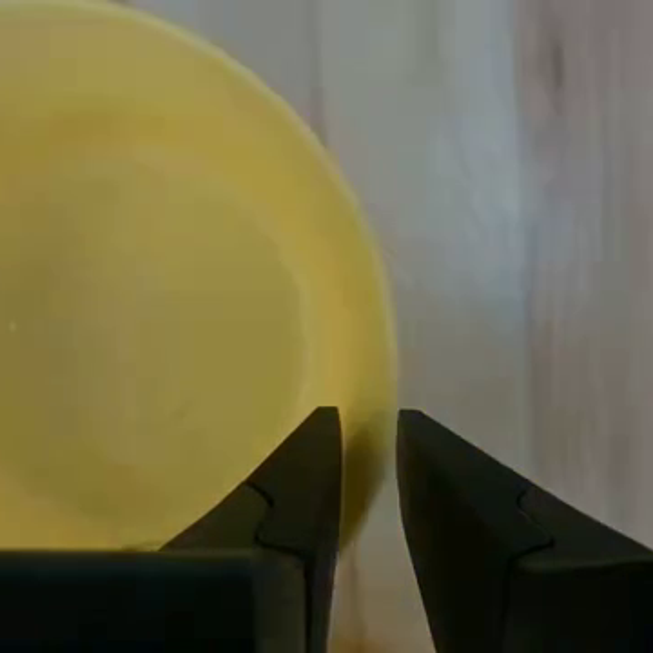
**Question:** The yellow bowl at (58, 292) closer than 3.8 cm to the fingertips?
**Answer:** No

